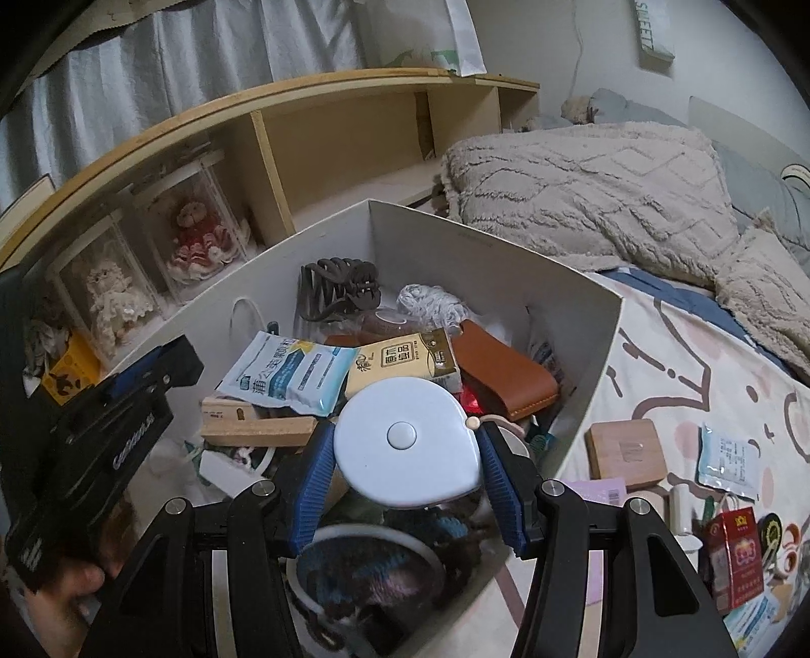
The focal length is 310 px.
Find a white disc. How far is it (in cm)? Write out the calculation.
Position in the image: (406, 448)
Opposite edges: (337, 463), (465, 425)
Size in pixels = √((465 - 337)² + (463 - 425)²) = 134 px
Physical size ≈ 4.8 cm
Distance from the camera = focal length × physical size / size in pixels = 310 × 4.8 / 134 = 11.1 cm
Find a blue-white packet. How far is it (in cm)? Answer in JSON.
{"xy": [302, 375], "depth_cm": 20.5}
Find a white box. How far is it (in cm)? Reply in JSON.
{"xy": [499, 277], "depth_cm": 25.6}
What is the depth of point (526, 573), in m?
0.163
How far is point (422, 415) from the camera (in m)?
0.113
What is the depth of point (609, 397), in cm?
26.0
